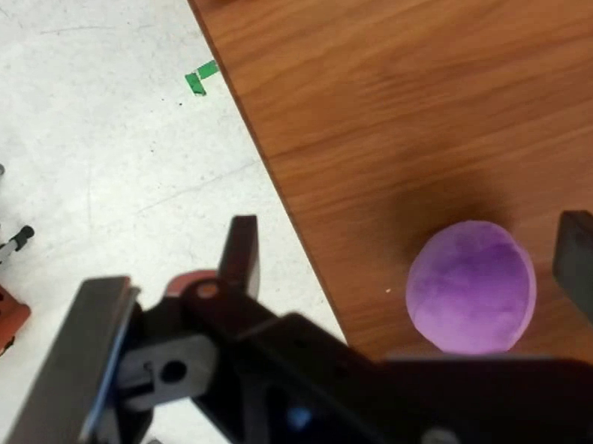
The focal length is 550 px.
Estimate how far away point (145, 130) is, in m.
1.12
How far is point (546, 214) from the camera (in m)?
0.30
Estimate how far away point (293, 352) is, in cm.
8.8
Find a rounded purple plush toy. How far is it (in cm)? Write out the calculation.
Position in the image: (470, 291)
Edges: (406, 287), (535, 287)
Size in the image = 535 − 406 = 129 px
Physical size ≈ 5.8 cm
Distance from the camera = focal length × physical size ÷ size in the image = 550 × 5.8 ÷ 129 = 24.7 cm
